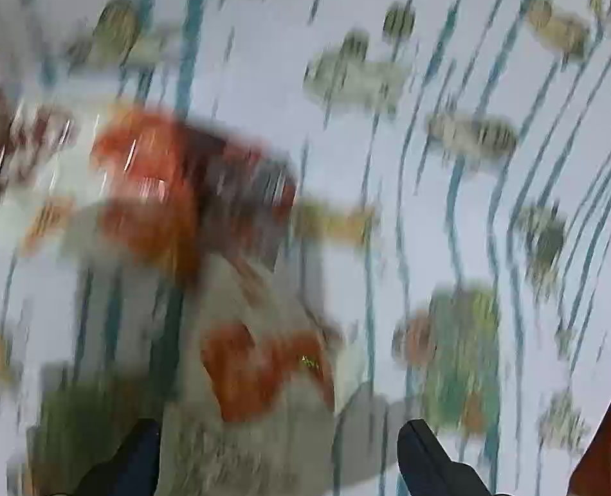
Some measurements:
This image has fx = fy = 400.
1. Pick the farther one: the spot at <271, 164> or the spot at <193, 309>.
the spot at <271, 164>
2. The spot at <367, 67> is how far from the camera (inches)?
6.2 inches
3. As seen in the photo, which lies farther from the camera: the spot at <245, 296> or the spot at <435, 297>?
the spot at <435, 297>
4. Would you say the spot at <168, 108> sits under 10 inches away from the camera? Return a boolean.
true
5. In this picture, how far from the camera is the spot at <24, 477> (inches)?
3.7 inches
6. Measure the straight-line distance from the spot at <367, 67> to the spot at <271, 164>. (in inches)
2.4 inches
